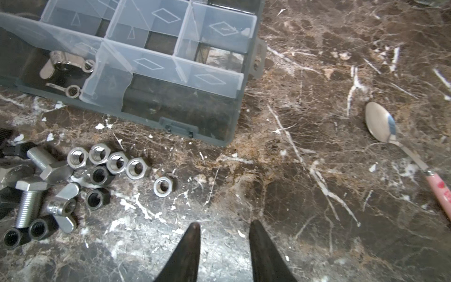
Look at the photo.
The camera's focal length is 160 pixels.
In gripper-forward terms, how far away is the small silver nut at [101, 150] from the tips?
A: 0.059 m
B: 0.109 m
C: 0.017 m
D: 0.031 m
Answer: B
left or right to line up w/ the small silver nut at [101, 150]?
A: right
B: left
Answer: B
